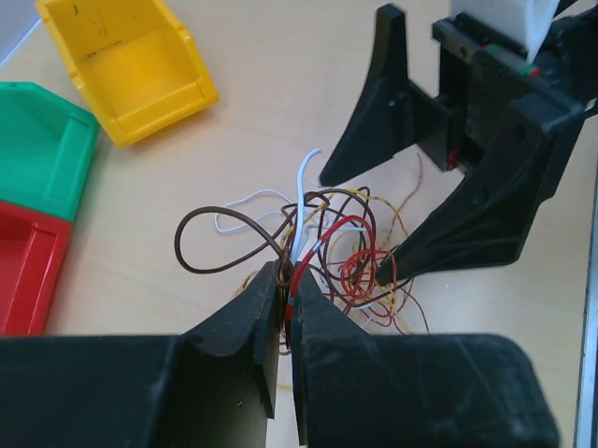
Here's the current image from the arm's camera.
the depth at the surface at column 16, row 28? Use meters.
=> 0.471 m
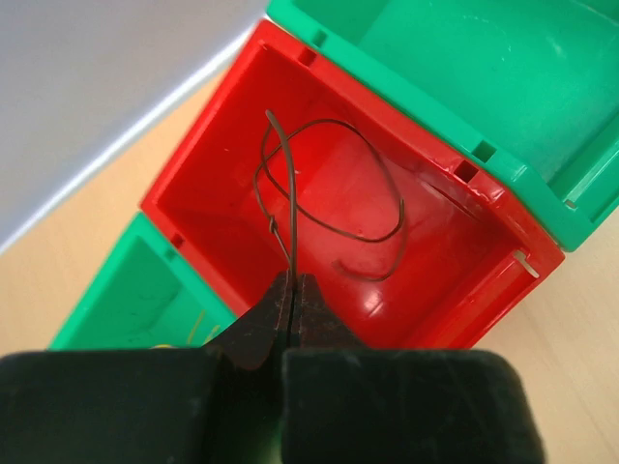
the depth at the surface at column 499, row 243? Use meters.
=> 0.188 m
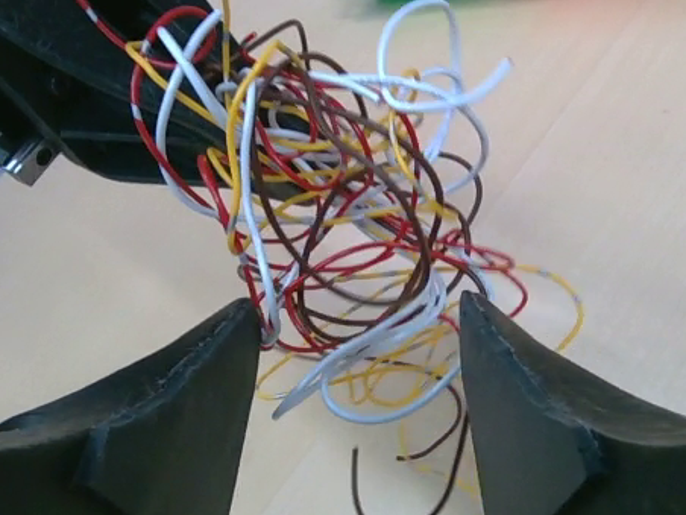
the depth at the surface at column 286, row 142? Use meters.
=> 0.171 m
